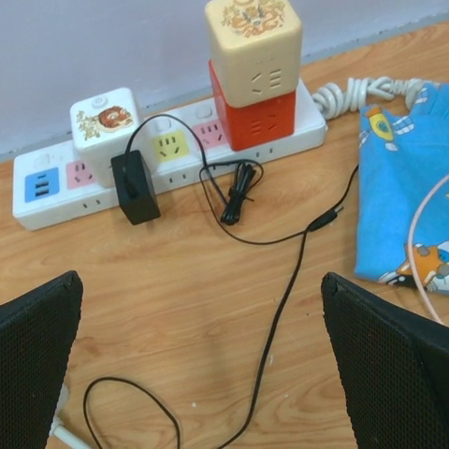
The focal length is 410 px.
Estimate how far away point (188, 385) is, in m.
0.296
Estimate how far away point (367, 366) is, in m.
0.108
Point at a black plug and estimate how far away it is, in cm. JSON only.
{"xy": [137, 203], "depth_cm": 31.4}
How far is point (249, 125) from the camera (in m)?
0.340
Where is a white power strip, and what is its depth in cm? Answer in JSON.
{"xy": [58, 192], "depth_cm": 37.6}
